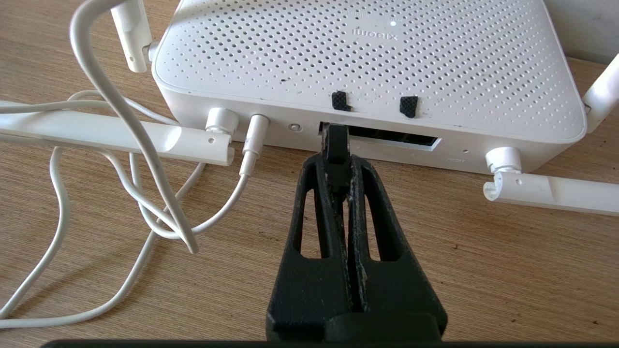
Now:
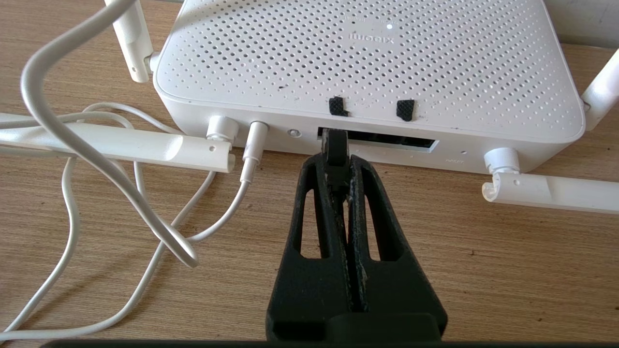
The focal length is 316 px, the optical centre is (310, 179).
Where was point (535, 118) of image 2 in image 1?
[536, 119]
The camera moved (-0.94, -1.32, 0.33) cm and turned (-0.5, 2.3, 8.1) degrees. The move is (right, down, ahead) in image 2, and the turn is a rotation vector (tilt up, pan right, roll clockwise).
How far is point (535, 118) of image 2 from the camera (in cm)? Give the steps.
Match in image 1: (536, 119)
Lens distortion: small
Corrected for the turn = (536, 119) rotated by (0.5, -2.3, -8.1) degrees = (507, 88)
Shift in y = 88 - 118 = -30 px
Pixels from centre = 88 - 179 = -91 px
Depth = (focal length · move down - pixels from centre · move ahead) / shift = (316 · (-1.32) - (-91) · 0.33) / (-30) = (-417.12 - (-30.03)) / (-30) = -387.09 / (-30) = 12.9 cm
